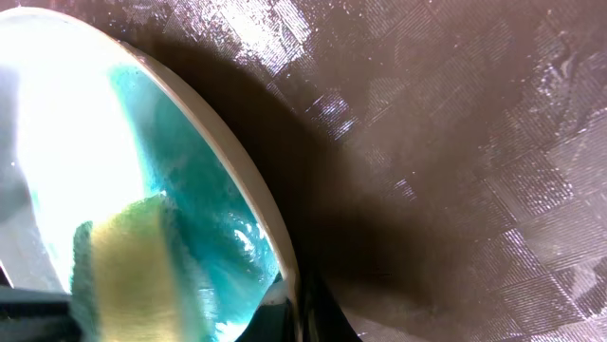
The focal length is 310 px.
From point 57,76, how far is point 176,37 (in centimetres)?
6.4

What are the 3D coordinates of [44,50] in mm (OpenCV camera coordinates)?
(-99, -46, 117)

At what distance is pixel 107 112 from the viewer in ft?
0.372

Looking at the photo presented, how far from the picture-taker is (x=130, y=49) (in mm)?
97

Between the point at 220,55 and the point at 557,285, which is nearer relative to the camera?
the point at 557,285

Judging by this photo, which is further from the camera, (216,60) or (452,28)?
(216,60)

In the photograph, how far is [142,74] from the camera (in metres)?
0.099

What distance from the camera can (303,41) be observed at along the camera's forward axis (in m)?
0.075

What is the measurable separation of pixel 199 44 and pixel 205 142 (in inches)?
1.15

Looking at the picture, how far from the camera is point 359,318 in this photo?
0.091 metres

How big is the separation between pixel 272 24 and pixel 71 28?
0.079 m

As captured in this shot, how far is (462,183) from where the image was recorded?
6.8 cm

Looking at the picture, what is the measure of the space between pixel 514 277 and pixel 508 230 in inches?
0.45

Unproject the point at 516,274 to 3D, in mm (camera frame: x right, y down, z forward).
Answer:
(48, 23, 67)

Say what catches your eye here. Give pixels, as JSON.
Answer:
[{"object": "sponge", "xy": [128, 275]}]

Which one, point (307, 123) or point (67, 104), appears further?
point (67, 104)

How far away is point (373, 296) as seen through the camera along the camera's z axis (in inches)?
3.42

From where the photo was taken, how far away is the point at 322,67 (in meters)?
0.075
